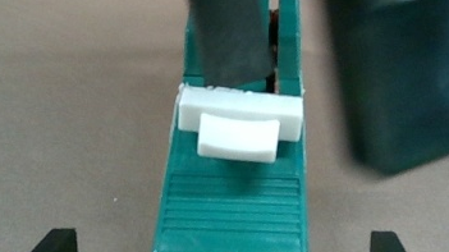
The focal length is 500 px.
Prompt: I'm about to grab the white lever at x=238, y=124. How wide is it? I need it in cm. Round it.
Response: 1 cm wide.

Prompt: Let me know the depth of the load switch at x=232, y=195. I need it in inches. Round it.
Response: The load switch at x=232, y=195 sits about 6 in away.

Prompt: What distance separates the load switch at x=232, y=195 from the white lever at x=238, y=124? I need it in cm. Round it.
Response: The distance is about 2 cm.

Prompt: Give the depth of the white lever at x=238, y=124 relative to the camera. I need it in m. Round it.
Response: The white lever at x=238, y=124 sits about 0.14 m away.

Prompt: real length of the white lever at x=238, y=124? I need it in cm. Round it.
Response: Somewhere around 2 cm.

